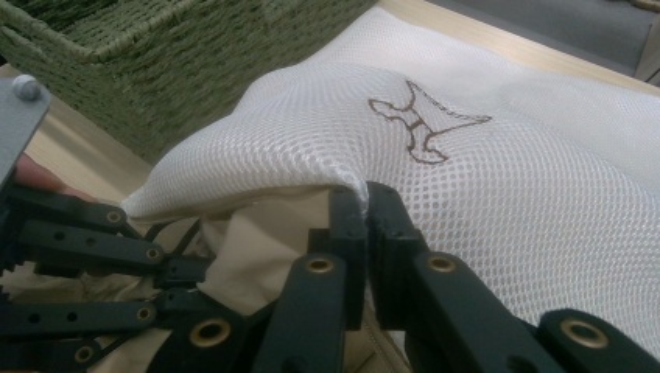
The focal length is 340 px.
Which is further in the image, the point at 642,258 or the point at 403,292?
the point at 642,258

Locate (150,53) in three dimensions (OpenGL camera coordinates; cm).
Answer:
(-11.9, 8.8, -22.3)

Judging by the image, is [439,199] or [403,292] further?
[439,199]

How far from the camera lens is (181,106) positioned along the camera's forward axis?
26.5 cm

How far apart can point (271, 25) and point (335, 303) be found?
0.295 meters

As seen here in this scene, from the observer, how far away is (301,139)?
0.124 meters

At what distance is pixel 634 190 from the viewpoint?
0.557 ft

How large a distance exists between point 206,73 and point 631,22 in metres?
1.913

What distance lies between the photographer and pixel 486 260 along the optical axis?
0.134m

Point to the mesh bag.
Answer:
(505, 179)

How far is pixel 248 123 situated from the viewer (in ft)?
0.483

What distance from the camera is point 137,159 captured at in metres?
0.303

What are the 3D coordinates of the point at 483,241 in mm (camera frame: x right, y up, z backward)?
(62, -22, -136)

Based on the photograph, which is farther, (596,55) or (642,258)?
(596,55)

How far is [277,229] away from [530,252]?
109 mm

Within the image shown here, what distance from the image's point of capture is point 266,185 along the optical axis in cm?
12.1

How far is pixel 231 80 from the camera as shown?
0.292 m

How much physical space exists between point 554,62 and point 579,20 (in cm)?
146.1
